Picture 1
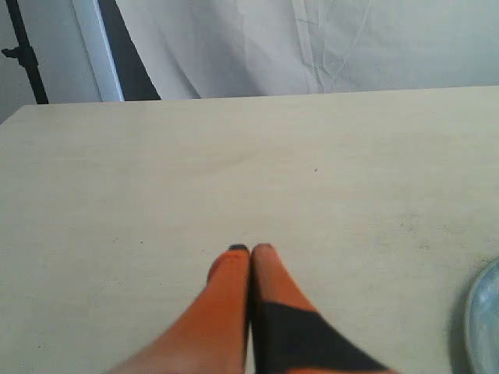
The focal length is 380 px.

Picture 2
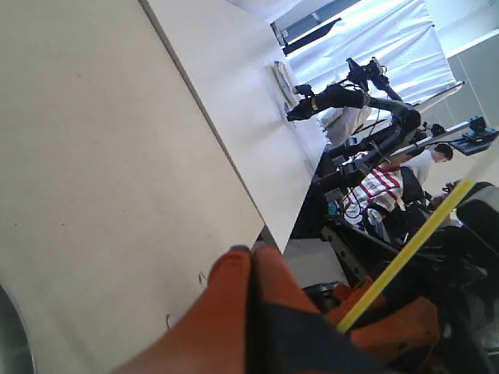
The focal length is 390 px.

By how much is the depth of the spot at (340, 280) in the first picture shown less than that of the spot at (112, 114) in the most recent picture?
23.9 cm
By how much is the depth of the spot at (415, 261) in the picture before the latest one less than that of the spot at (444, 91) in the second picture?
317.3 cm
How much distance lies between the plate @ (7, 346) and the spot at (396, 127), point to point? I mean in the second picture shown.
around 142.4 cm
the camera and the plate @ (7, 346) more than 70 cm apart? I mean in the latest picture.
no
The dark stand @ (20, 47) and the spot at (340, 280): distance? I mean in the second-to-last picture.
around 75.7 cm
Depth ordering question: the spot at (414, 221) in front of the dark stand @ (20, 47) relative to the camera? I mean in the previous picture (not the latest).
yes
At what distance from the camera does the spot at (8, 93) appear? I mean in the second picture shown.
around 43.0 cm
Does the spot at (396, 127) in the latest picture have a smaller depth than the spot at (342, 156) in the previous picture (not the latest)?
no
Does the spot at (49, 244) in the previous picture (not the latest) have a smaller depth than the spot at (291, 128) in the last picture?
yes
